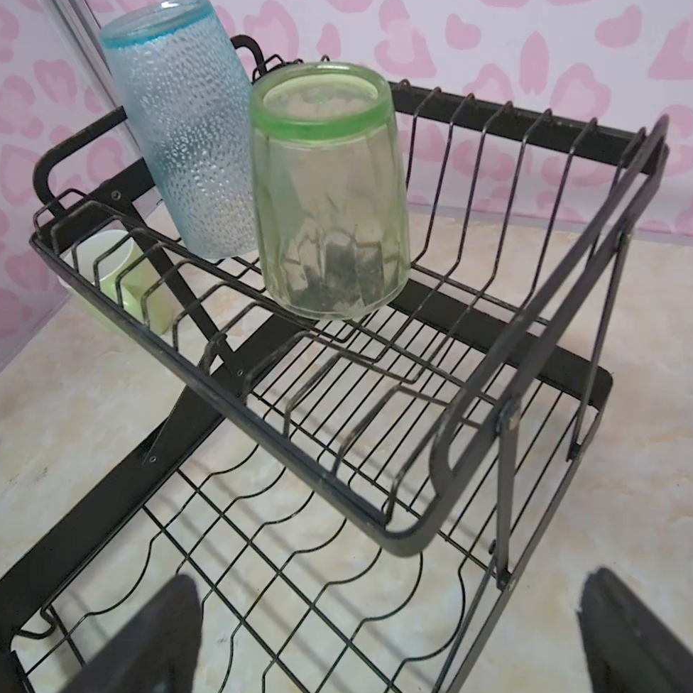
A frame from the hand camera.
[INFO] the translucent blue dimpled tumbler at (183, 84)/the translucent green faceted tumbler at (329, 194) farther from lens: The translucent blue dimpled tumbler
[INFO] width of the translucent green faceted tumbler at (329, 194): 6.8 cm
